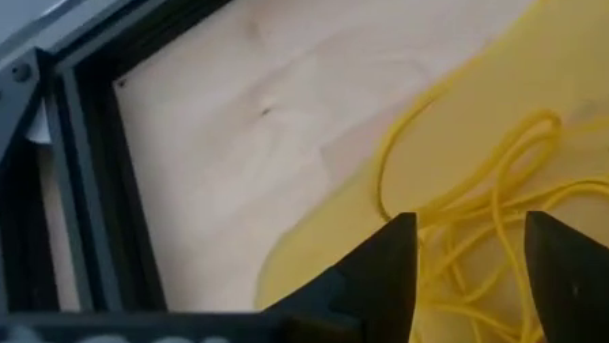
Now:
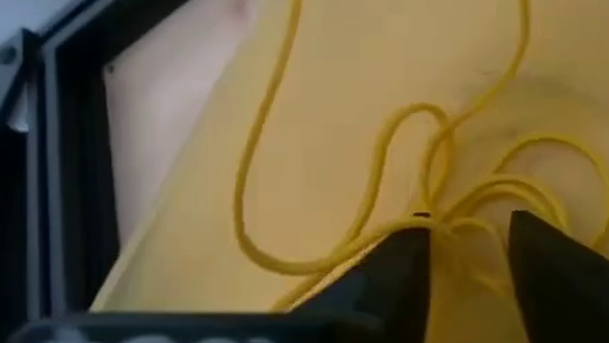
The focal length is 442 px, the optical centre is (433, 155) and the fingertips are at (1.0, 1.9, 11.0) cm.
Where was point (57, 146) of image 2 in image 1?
[89, 154]
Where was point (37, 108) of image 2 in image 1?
[59, 121]
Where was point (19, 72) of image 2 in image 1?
[37, 89]
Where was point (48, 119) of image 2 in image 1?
[75, 130]
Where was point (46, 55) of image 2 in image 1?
[64, 73]
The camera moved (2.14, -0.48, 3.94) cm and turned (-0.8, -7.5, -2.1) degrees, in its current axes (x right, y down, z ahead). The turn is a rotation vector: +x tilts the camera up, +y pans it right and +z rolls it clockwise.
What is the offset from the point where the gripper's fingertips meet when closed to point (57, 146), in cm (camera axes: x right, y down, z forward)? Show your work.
In image 1: (89, 154)
Lens distortion: small
Corrected for the turn = (89, 154) rotated by (0.8, 7.5, 2.1) degrees = (174, 138)
Disparity in x = 174 - 57 = 117 px
Pixels from centre = 174 - 433 = -259 px
Depth = (focal length · move right - pixels from centre · move ahead) / disparity = (442 · 2.14 - (-259) · 3.94) / 117 = (945.88 - (-1020.46)) / 117 = 1966.34 / 117 = 16.8 cm
Right of the camera ≈ -14.5 cm
Down from the camera ≈ -0.4 cm
From the fingertips = (right, down, depth) - fingertips = (-14.5, -0.4, 16.8) - (1.0, 1.9, 11.0) = (-15.5, -2.3, 5.8) cm
Is that point where the fingertips would close? no
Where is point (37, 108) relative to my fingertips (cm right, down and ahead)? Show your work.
In image 1: (59, 121)
Lens distortion: small
Corrected for the turn = (59, 121) rotated by (0.8, 7.5, 2.1) degrees = (150, 107)
Disparity in x = 150 - 37 = 113 px
Pixels from centre = 150 - 433 = -283 px
Depth = (focal length · move right - pixels from centre · move ahead) / disparity = (442 · 2.14 - (-283) · 3.94) / 113 = (945.88 - (-1115.02)) / 113 = 2060.9 / 113 = 18.2 cm
Right of the camera ≈ -16.5 cm
Down from the camera ≈ -2.0 cm
From the fingertips = (right, down, depth) - fingertips = (-16.5, -2.0, 18.2) - (1.0, 1.9, 11.0) = (-17.5, -3.9, 7.2) cm
Is that point where the fingertips would close? no
